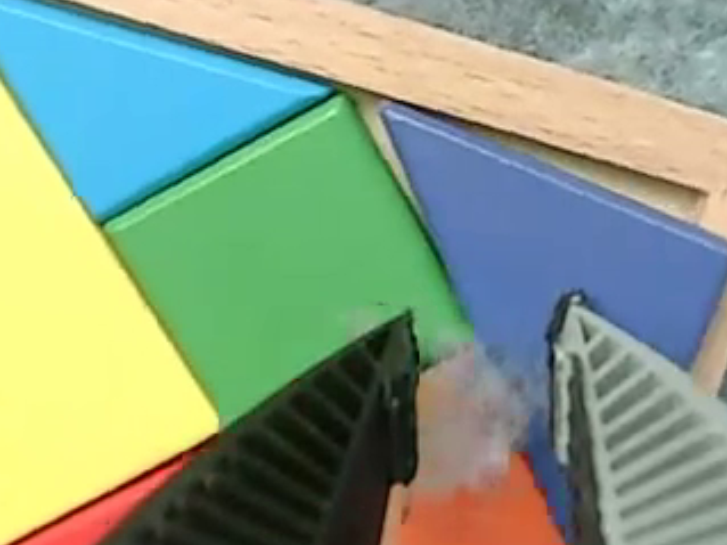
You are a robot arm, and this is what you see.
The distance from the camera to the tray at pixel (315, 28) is 5 inches.
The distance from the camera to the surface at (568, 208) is 5 inches.
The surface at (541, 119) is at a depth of 5 inches.
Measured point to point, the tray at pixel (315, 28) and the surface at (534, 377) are 2 inches apart.
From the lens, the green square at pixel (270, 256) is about 5 inches away.
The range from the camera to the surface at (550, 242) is 5 inches.
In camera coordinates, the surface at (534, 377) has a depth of 5 inches.
